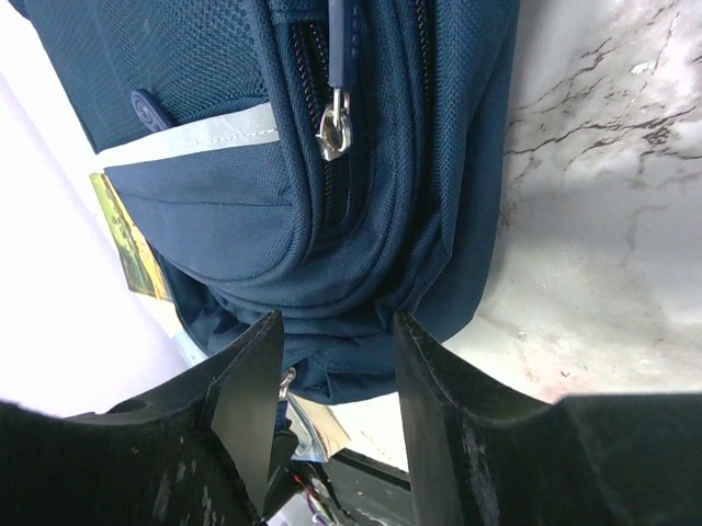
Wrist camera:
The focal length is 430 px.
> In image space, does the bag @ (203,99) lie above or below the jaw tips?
above
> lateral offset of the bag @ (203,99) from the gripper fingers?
43 millimeters left
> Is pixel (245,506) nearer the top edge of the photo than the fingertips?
no
